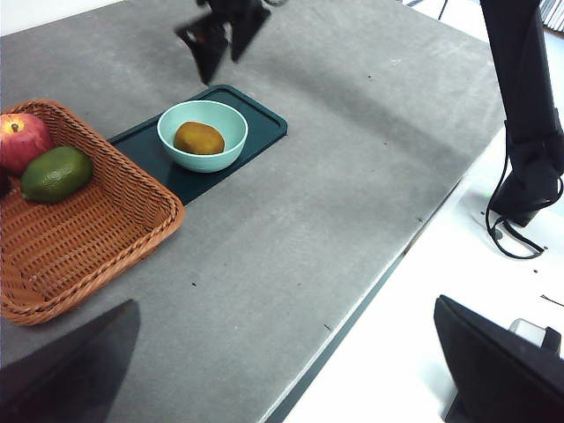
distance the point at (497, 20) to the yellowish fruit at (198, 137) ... 38.0 cm
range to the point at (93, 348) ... 9.8 cm
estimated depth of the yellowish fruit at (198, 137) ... 54.6 cm
